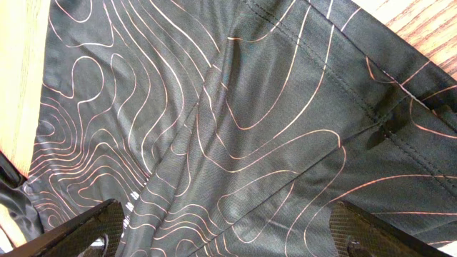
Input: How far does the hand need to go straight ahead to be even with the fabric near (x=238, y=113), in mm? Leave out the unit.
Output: 80
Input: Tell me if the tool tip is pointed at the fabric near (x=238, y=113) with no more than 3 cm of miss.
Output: yep
